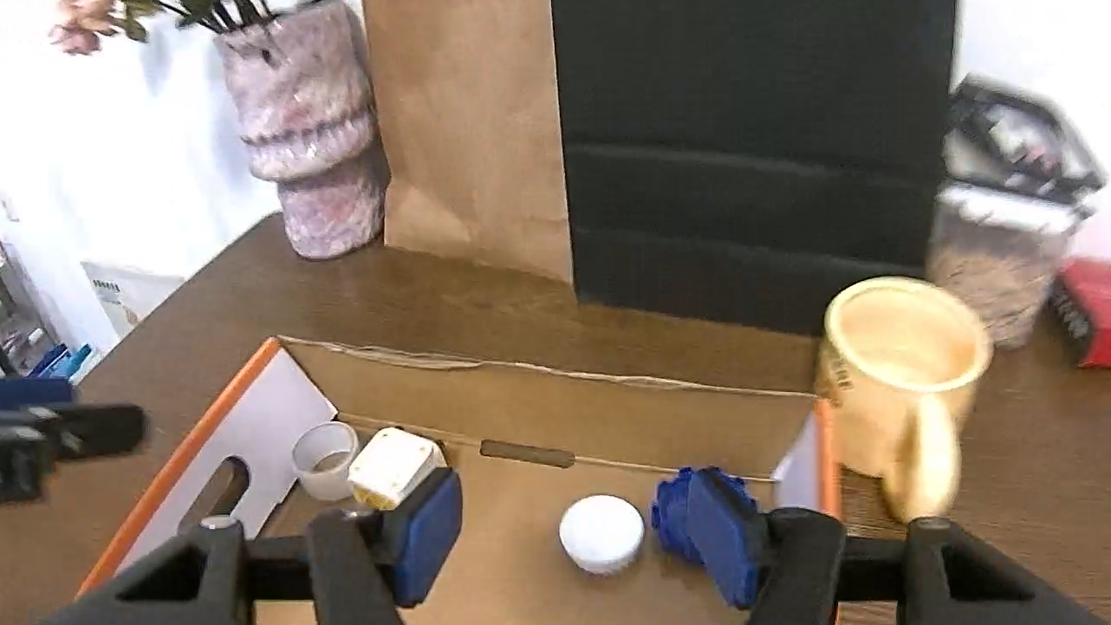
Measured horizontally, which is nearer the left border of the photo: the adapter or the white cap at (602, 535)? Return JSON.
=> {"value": "the adapter"}
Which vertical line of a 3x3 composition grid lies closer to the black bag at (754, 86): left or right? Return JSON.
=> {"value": "right"}
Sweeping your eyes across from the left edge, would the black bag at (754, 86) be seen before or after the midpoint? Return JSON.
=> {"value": "after"}
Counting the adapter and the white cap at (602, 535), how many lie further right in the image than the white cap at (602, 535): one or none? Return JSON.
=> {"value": "none"}
